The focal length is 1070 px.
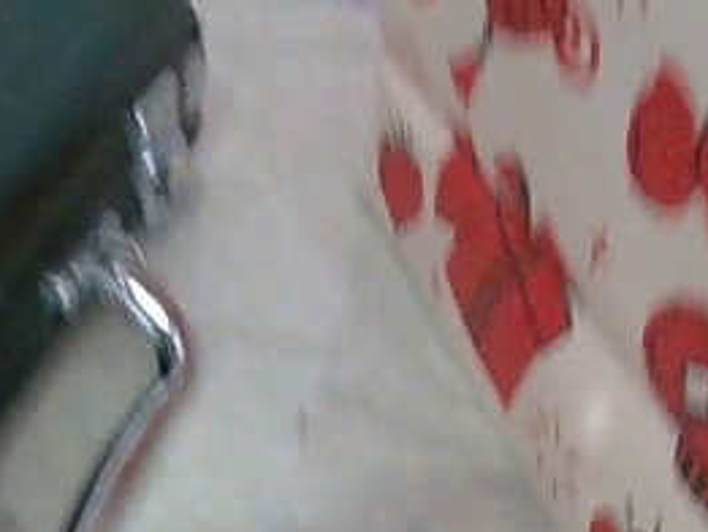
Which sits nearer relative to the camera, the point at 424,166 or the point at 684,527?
the point at 684,527

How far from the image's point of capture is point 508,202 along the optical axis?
0.26 m

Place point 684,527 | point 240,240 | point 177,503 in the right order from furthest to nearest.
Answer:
point 240,240 > point 177,503 > point 684,527

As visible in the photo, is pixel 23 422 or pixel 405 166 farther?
pixel 405 166

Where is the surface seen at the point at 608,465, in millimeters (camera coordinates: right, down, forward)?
(54, 43, 236)

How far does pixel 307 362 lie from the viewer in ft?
0.98

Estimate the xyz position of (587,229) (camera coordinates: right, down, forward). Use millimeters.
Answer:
(48, -8, 229)

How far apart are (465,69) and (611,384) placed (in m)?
0.09

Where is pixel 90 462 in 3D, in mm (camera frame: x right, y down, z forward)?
(-66, 49, 260)

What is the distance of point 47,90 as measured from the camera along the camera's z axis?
0.900ft

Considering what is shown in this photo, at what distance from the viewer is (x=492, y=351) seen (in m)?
0.28

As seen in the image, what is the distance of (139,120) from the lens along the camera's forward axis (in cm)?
29.5

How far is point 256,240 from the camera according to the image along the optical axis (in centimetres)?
34.1

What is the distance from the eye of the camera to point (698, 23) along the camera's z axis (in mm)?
187

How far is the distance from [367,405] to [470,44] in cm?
9.8

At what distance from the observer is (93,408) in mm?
274

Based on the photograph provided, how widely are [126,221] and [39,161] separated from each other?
52mm

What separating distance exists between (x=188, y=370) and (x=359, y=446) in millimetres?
52

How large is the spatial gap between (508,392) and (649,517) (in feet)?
0.20

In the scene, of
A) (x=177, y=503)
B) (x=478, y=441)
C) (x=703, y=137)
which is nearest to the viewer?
(x=703, y=137)

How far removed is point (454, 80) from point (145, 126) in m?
0.09

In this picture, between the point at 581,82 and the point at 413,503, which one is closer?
the point at 581,82

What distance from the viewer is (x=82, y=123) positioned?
0.27m
